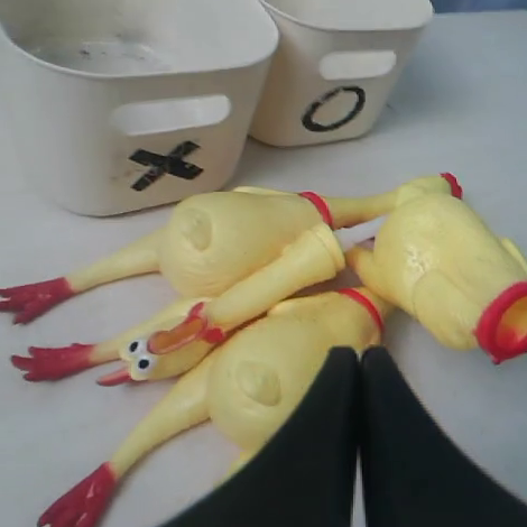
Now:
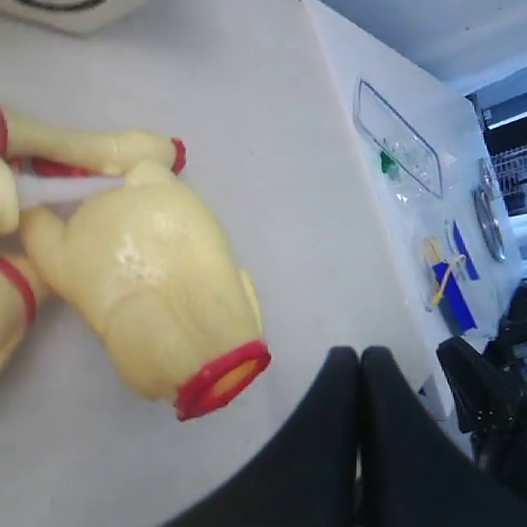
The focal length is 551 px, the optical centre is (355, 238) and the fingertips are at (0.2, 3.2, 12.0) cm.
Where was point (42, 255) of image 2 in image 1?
[367, 277]
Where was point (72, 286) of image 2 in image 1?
[388, 289]
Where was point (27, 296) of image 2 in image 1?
[370, 309]
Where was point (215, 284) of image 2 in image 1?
[474, 248]
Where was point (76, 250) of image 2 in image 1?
[382, 263]
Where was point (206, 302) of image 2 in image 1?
[471, 263]
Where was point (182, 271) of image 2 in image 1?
[447, 249]
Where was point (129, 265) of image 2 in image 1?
[412, 257]
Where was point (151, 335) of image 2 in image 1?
[441, 300]
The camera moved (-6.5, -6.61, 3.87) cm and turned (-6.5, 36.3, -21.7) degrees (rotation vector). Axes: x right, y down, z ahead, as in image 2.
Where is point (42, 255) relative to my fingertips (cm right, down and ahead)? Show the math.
In image 1: (367, 277)
Lens distortion: small
Corrected for the turn = (367, 277) rotated by (6.5, -36.3, 21.7) degrees = (-28, 140)
Disparity in y = 140 - 255 = -115 px
Pixels from centre = 140 - 238 = -98 px
Depth = (focal length * move down - pixels from centre * move ahead) / disparity = (551 * (-6.61) - (-98) * 3.87) / (-115) = (-3642.11 - (-379.26)) / (-115) = -3262.85 / (-115) = 28.4 cm
Right of the camera: about -16.0 cm
Down from the camera: about 0.8 cm
Offset = (right, down, depth) - fingertips = (-16.0, 0.8, 28.4) - (0.2, 3.2, 12.0) = (-16.2, -2.4, 16.4) cm
If I closed now, would that point be between the fingertips? no
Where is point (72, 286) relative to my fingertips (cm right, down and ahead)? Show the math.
In image 1: (388, 289)
Lens distortion: small
Corrected for the turn = (388, 289) rotated by (6.5, -36.3, 21.7) degrees = (-5, 163)
Disparity in y = 163 - 286 = -123 px
Pixels from centre = 163 - 238 = -75 px
Depth = (focal length * move down - pixels from centre * move ahead) / disparity = (551 * (-6.61) - (-75) * 3.87) / (-123) = (-3642.11 - (-290.25)) / (-123) = -3351.86 / (-123) = 27.3 cm
Right of the camera: about -13.9 cm
Down from the camera: about 2.3 cm
Offset = (right, down, depth) - fingertips = (-13.9, 2.3, 27.3) - (0.2, 3.2, 12.0) = (-14.1, -0.9, 15.3) cm
If I closed now, would that point be between the fingertips? no
